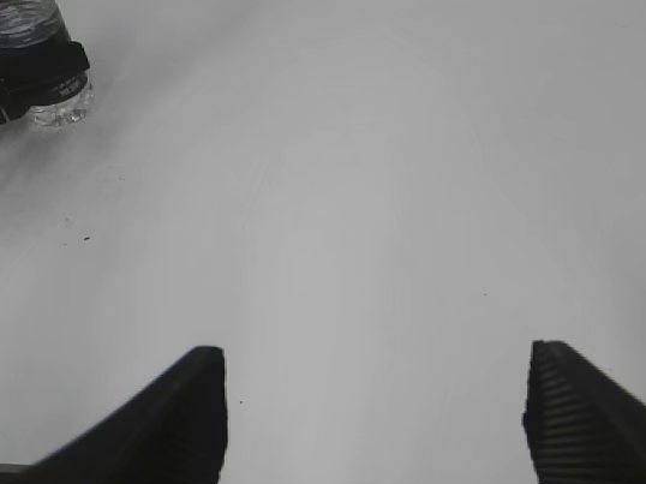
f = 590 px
### how far forward must the claw go to be level with the bottle at (30,22)
Answer in a sentence.
Ignoring sideways offset, the bottle at (30,22) is ahead of the fingertips along the gripper's axis by 356 millimeters.

### From the jaws, how far left or right is the bottle at (30,22)? Answer in a sentence.
Measured left/right from the fingertips, the bottle at (30,22) sits 239 millimeters left.

### From the gripper's perspective, how far above or below its aim is the bottle at (30,22)? Answer in a sentence.
In the wrist camera image, the vertical offset of the bottle at (30,22) from the gripper's pointing line is 56 millimeters up.

